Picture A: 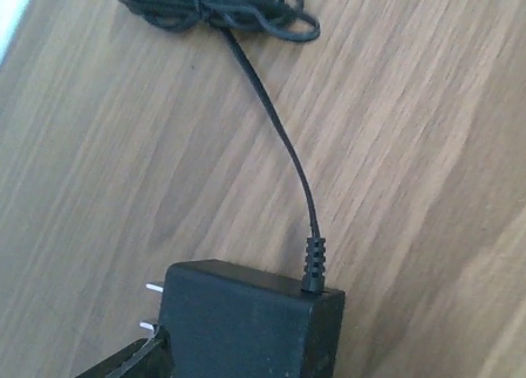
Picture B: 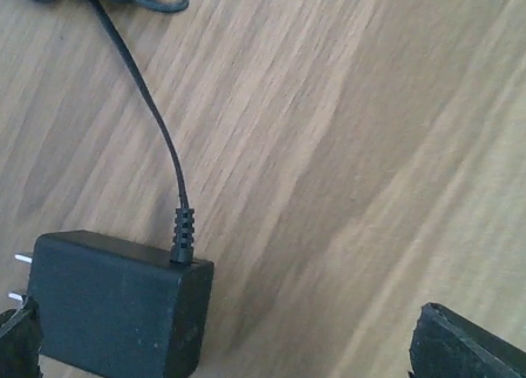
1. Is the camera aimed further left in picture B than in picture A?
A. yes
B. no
B.
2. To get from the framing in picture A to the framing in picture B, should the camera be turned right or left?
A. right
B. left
A.
